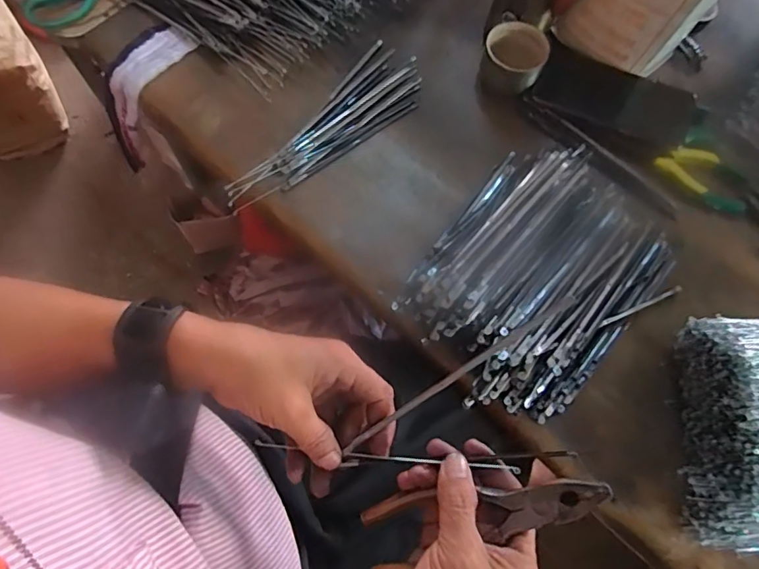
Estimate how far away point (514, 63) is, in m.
0.498
